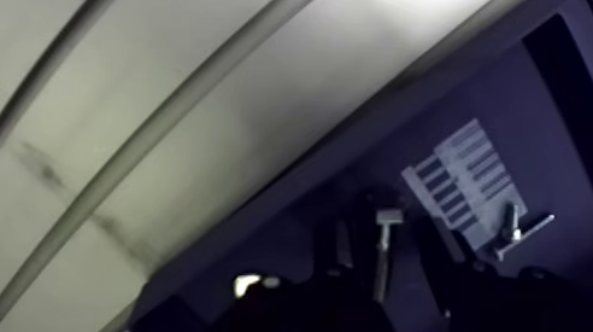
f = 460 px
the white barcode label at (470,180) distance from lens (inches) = 6.7
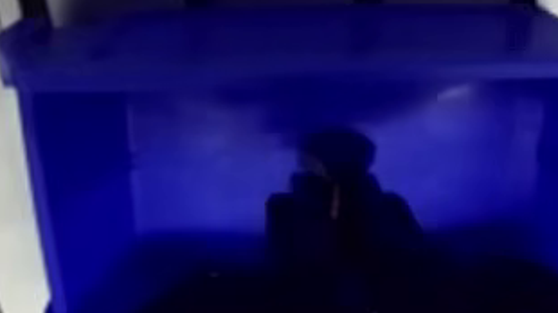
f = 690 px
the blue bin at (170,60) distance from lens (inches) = 5.5
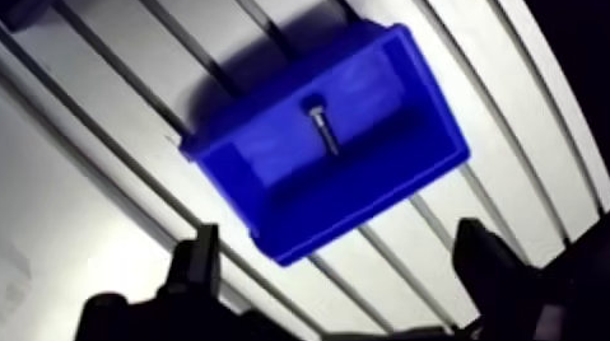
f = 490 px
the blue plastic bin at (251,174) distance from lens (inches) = 14.8
